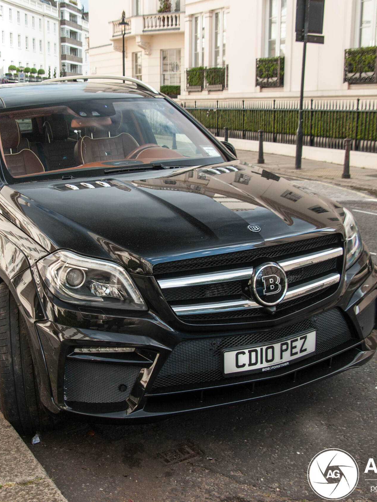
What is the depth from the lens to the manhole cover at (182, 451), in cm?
320.7
